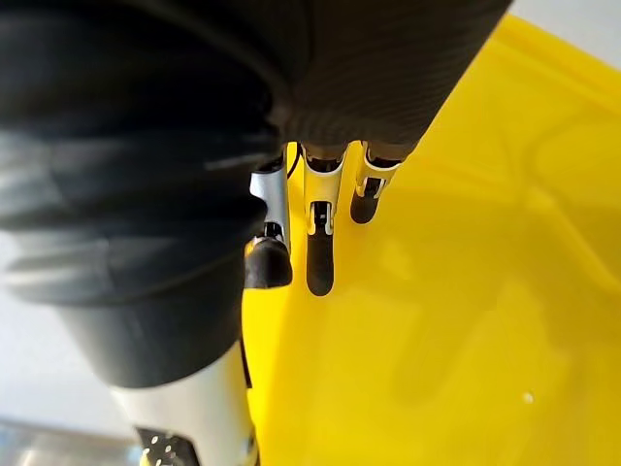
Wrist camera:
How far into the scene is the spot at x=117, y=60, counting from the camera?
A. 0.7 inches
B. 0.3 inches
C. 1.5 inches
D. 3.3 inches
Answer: C.
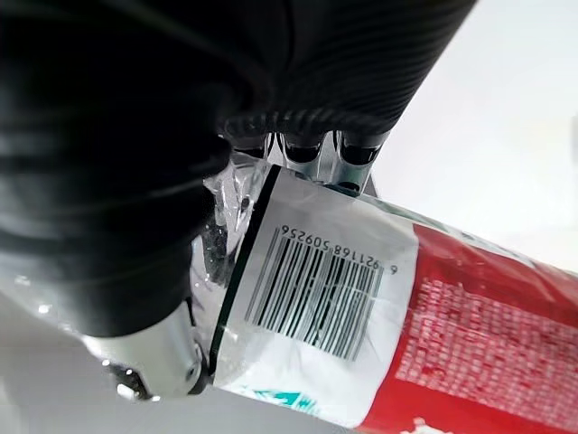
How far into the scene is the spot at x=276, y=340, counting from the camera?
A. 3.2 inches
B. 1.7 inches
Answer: A.
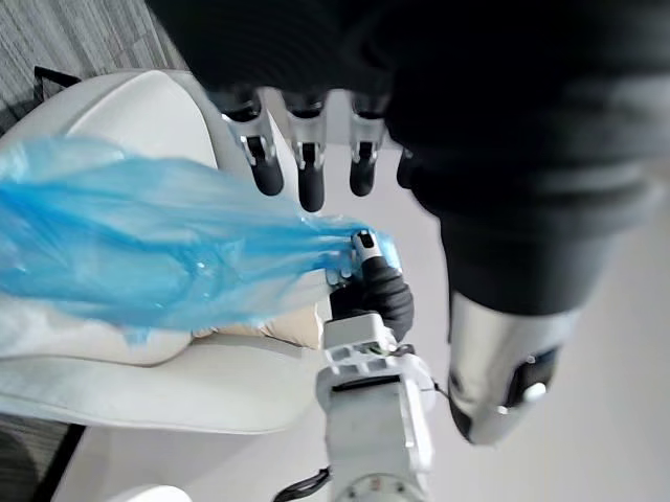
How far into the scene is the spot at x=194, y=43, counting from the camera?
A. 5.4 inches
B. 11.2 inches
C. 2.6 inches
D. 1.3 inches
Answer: C.
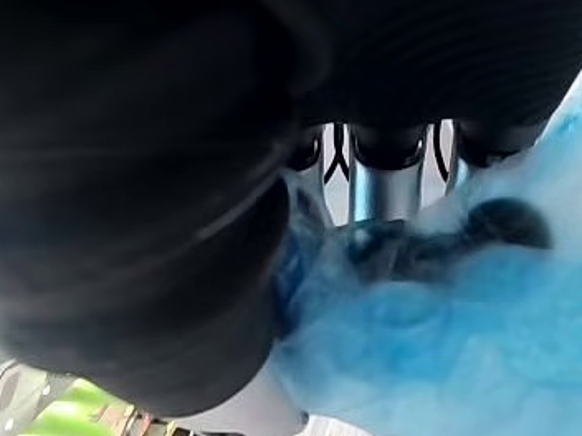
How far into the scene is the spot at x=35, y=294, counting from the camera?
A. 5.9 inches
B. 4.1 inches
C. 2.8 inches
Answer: C.
